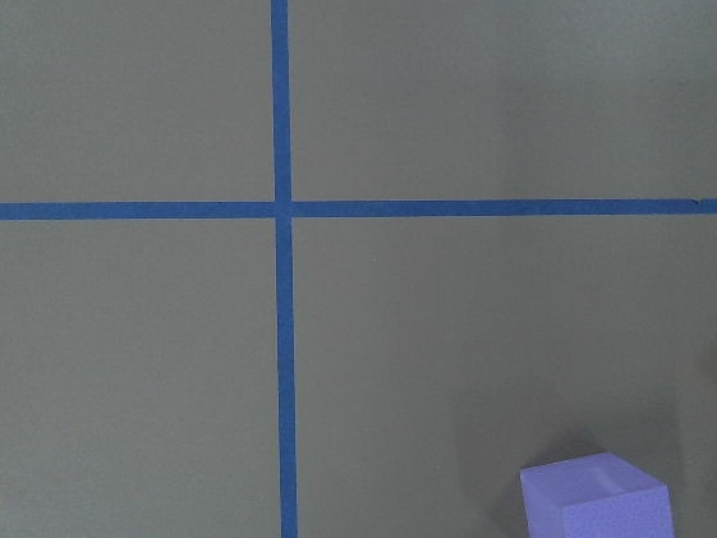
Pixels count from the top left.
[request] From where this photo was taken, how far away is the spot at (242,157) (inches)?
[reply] 14.0
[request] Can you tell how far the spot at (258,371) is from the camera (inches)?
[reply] 14.1
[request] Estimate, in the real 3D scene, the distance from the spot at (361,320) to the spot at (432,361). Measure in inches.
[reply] 2.0
